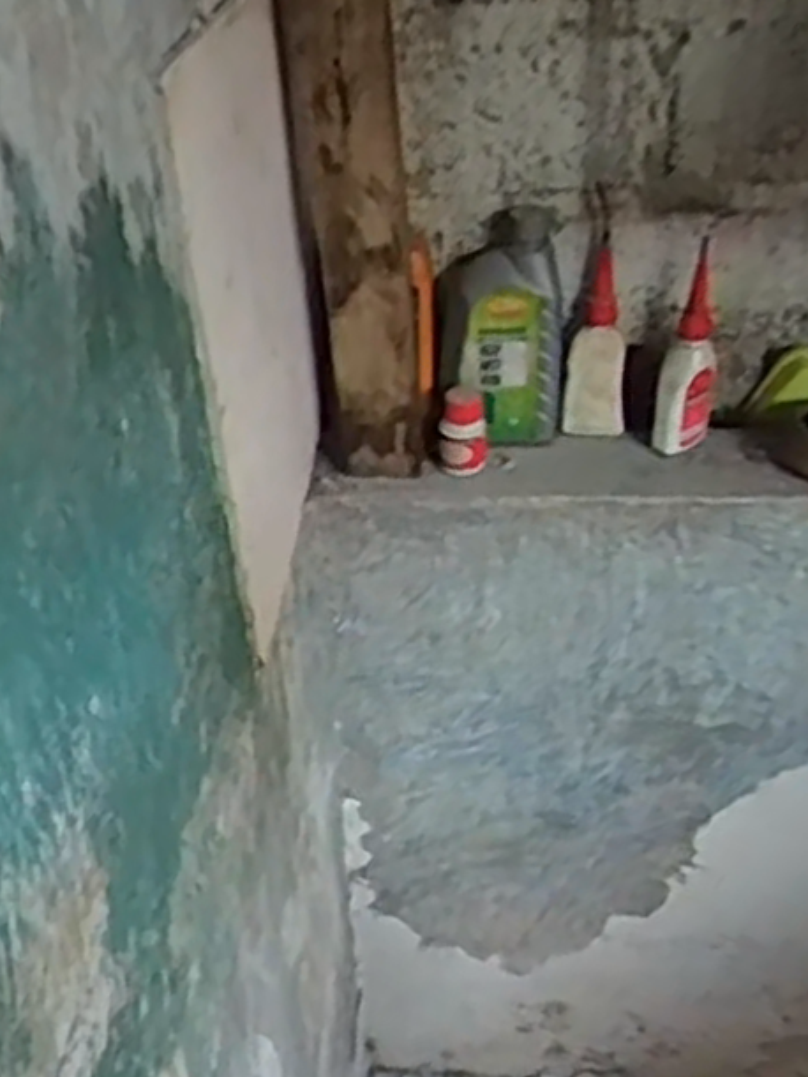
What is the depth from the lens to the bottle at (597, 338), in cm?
109.3
